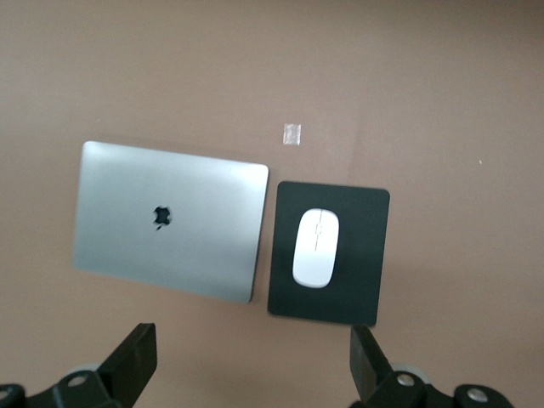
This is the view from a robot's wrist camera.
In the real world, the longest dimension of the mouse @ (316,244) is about five inches.
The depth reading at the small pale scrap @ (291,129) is nineteen inches.
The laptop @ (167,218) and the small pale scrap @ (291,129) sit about nine inches from each other.
